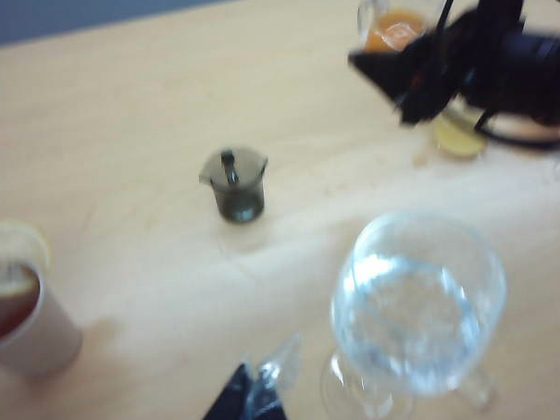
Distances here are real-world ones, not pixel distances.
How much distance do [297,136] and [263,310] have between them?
233 millimetres

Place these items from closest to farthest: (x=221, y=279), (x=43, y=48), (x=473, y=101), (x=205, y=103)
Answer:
1. (x=473, y=101)
2. (x=221, y=279)
3. (x=205, y=103)
4. (x=43, y=48)

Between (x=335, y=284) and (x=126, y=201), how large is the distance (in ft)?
0.811

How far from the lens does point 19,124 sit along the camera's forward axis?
1.822 ft

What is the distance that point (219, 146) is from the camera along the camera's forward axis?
20.39 inches

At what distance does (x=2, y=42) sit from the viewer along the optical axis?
2.171 feet

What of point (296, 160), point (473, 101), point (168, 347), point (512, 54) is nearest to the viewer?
point (512, 54)

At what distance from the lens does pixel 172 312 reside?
0.389 m

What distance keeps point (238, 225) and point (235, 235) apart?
0.042ft

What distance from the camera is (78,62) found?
636mm

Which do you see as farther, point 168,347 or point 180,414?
point 168,347

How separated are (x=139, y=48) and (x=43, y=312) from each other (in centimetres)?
47.7

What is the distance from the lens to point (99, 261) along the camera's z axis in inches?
16.74

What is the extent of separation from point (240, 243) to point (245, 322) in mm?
85

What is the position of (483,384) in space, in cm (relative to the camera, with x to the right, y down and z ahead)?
(16.6, 14.3, 33.9)

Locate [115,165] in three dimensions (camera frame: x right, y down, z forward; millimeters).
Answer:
(-195, -53, 505)

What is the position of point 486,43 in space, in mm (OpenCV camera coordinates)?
(133, -107, 269)

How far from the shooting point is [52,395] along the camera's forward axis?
1.144 feet

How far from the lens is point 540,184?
0.463 metres

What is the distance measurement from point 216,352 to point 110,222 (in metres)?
0.189

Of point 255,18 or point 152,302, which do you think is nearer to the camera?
point 152,302

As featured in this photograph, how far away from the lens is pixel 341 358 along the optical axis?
1.171 feet

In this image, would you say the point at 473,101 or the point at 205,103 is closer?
the point at 473,101
